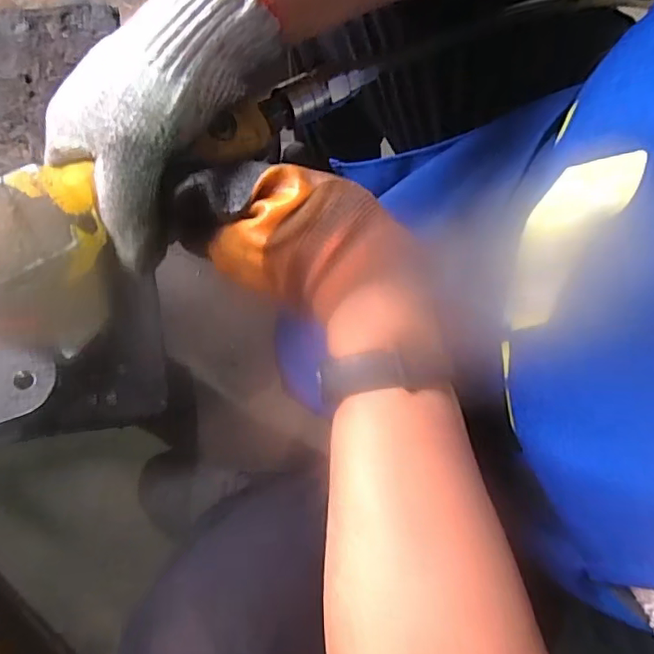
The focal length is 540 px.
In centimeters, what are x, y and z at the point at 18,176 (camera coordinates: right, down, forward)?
(-14.0, -6.9, 22.3)

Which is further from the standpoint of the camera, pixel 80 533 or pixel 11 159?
pixel 80 533

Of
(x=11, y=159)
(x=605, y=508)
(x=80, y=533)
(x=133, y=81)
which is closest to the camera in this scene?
(x=605, y=508)

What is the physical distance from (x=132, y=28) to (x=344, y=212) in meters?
0.12

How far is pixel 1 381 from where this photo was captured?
0.29 meters

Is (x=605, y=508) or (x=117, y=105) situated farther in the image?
(x=117, y=105)

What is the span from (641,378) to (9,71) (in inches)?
18.78

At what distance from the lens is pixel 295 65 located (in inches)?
11.25

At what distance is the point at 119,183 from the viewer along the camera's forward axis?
22.2cm

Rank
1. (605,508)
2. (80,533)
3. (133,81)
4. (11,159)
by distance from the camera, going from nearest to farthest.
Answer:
(605,508) < (133,81) < (11,159) < (80,533)

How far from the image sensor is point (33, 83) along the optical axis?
0.41 metres

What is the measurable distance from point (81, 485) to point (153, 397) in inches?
14.57

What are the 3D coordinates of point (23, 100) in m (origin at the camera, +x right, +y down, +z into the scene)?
(-0.253, -0.189, 0.408)

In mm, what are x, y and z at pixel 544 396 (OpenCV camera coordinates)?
(78, 25, 214)

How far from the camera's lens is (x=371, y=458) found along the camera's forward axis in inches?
8.50

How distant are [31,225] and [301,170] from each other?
12.2cm

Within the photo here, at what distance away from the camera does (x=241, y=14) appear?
0.726 feet

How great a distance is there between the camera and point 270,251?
239 mm

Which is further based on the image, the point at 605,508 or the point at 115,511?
the point at 115,511

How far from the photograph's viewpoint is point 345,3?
0.26 m

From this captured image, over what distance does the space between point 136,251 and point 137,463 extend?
0.54 meters

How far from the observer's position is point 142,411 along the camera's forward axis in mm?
389

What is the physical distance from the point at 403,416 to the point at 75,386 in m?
0.25
